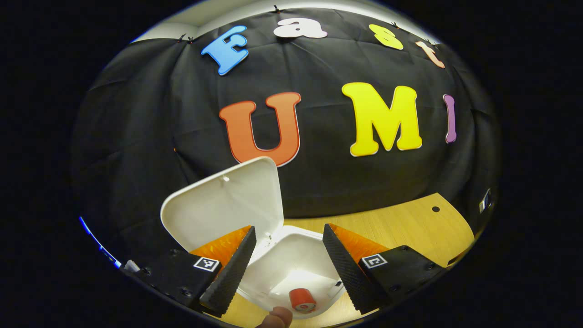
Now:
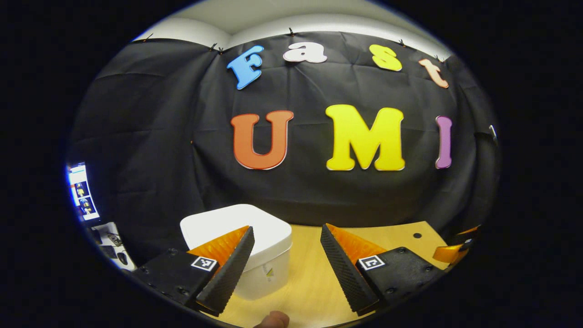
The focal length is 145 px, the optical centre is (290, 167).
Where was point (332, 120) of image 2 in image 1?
[351, 100]
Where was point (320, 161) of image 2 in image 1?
[343, 147]
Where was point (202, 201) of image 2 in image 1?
hidden
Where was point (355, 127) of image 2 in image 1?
[376, 106]
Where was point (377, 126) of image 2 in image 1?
[395, 105]
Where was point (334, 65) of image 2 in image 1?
[338, 40]
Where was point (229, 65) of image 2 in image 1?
[204, 51]
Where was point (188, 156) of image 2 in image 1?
[176, 167]
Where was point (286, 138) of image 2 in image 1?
[297, 125]
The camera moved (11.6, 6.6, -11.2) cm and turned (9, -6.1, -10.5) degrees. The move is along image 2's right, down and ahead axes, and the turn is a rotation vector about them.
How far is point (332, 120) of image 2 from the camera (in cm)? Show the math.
Same point in image 1: (351, 100)
Lens distortion: too large to triangulate
Depth ≈ 54.8 cm
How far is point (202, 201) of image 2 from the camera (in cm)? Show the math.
Same point in image 1: hidden, so can't triangulate
Depth ≈ 75.0 cm
